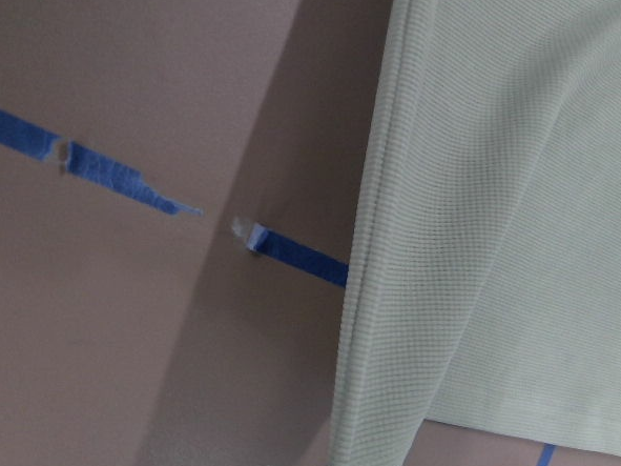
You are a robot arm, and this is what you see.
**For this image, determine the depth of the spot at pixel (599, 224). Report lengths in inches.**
about 10.9 in

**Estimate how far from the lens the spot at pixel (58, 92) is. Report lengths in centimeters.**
about 15.9 cm

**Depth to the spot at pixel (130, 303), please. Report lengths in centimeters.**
about 17.8 cm

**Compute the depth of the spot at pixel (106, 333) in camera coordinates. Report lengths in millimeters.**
about 176 mm

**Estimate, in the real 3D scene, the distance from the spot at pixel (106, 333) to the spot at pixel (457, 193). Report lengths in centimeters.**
about 15.1 cm

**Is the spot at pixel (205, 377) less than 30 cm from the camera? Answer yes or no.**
yes

